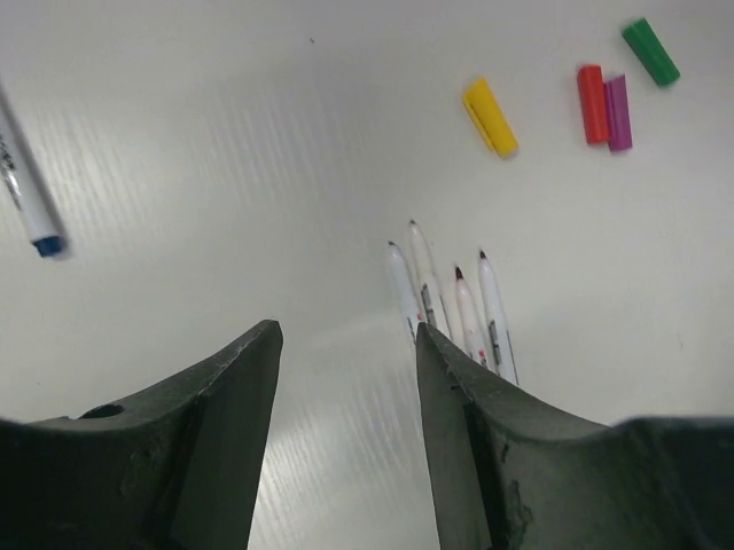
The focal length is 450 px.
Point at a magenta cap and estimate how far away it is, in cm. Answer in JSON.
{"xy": [615, 88], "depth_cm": 24.8}
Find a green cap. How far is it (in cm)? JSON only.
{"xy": [638, 34], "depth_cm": 25.0}
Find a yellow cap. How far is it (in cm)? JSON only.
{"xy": [479, 102], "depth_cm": 23.4}
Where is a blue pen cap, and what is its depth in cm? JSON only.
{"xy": [49, 246], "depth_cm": 19.9}
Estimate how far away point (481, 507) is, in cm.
6.8
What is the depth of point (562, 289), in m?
0.25
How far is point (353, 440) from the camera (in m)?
0.23
